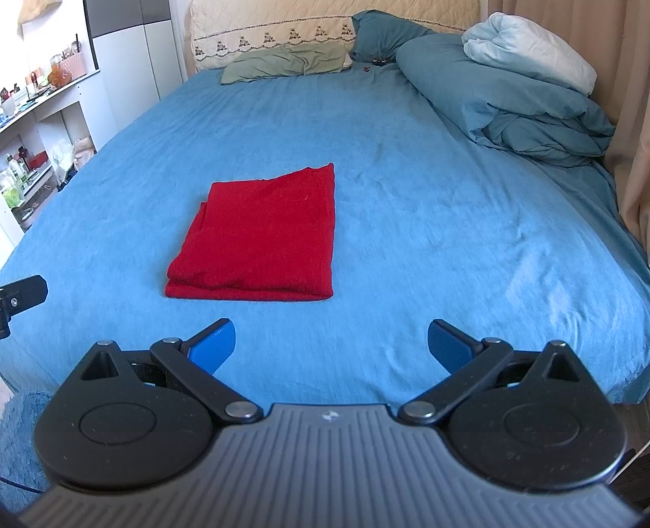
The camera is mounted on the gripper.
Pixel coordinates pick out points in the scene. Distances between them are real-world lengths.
> Measure the straight-line distance from the spot at 414,70 to the spot at 269,323. Reply in plain English.
Looks like 98.2 cm.
> From the camera, how far is the rolled teal duvet at 512,96? Reply in plain English.
55.7 cm, roughly.
> What's the length of the vector from the spot at 428,231 to the spot at 370,364? Reply in plain English.
About 22.9 cm apart.
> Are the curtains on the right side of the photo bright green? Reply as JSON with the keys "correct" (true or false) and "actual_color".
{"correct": false, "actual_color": "beige"}
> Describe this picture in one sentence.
A folded red cloth lies on a bed with a blue sheet, with pillows and bunched bedding at the far end, cluttered shelves to the left, and a black gripper in the foreground.
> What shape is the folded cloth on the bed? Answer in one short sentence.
It is roughly rectangular.
> Say how far the rolled teal duvet at 512,96 is from the point at 528,52. Reply in plain English.
Estimated: 18.2 cm.
